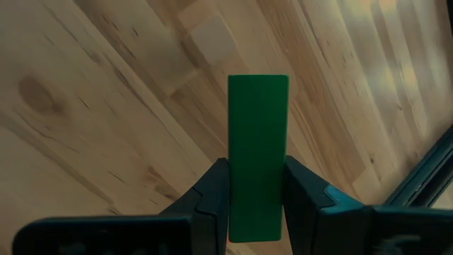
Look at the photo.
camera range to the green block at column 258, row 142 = 3.6 inches
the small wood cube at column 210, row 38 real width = 1.4 inches
